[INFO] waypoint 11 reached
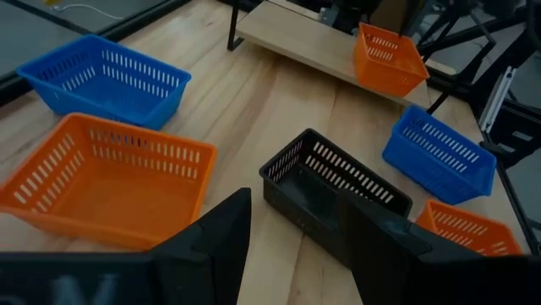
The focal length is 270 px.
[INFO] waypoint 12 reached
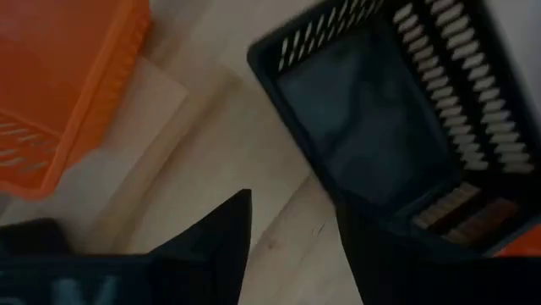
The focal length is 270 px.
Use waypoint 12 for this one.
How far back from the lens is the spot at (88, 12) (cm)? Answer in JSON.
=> {"result_cm": 15}
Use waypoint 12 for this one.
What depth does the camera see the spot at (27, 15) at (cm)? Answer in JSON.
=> {"result_cm": 15}
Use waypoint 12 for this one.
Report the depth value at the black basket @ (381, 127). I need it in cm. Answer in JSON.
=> {"result_cm": 19}
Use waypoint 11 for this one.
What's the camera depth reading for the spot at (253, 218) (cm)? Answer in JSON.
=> {"result_cm": 32}
